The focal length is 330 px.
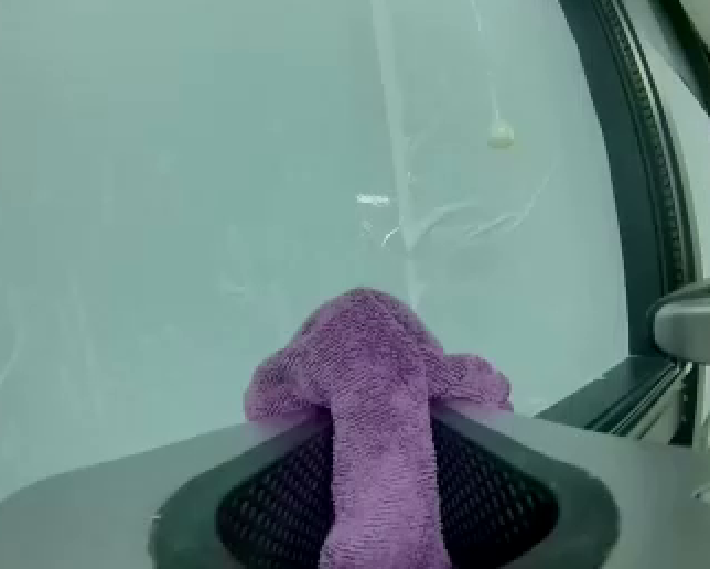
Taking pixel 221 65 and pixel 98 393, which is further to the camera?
pixel 221 65

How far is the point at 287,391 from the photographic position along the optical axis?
0.110m

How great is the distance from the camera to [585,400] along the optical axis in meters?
0.333

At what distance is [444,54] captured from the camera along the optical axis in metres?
0.269

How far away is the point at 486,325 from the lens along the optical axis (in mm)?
287

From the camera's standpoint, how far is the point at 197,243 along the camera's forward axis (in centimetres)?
18.9

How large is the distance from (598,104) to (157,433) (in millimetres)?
649

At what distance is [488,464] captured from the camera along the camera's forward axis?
0.073 metres

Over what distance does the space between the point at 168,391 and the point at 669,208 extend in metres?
0.584

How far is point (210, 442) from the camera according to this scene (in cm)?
7.9

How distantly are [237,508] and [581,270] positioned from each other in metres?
0.421

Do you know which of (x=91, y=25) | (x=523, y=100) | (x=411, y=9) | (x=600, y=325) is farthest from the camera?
(x=600, y=325)

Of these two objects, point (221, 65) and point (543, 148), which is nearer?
point (221, 65)

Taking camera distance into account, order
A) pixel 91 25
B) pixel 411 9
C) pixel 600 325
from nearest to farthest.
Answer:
pixel 91 25
pixel 411 9
pixel 600 325

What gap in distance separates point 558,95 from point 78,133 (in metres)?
0.513

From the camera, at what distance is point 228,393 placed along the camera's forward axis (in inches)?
7.82

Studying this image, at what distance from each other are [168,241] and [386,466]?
16.7 cm

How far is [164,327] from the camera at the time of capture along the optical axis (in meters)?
0.183

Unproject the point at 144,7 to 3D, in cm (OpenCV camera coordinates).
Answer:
(-15.0, -18.6, 15.9)

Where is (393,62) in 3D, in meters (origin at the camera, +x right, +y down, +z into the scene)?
(0.034, -0.190, 0.245)

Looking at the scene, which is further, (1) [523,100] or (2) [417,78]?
(1) [523,100]

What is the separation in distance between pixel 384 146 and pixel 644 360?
18.58 inches

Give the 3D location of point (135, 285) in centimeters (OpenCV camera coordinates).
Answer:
(-12.7, 0.4, 17.5)
